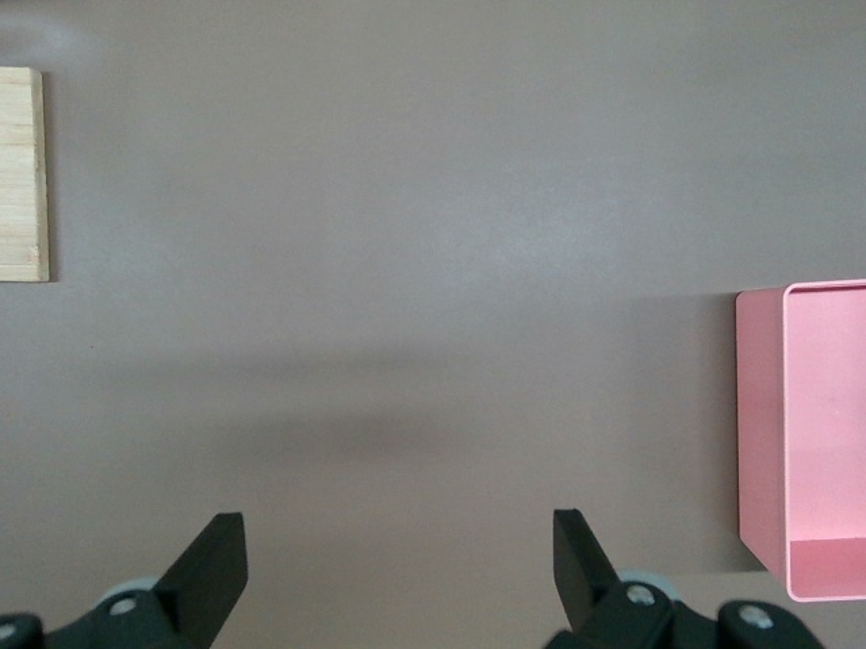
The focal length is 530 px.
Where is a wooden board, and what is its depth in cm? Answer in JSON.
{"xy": [22, 131], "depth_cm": 58.7}
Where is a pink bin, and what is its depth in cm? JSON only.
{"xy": [801, 331], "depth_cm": 59.6}
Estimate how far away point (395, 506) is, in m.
0.624
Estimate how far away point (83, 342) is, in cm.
61.9
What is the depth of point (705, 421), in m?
0.609
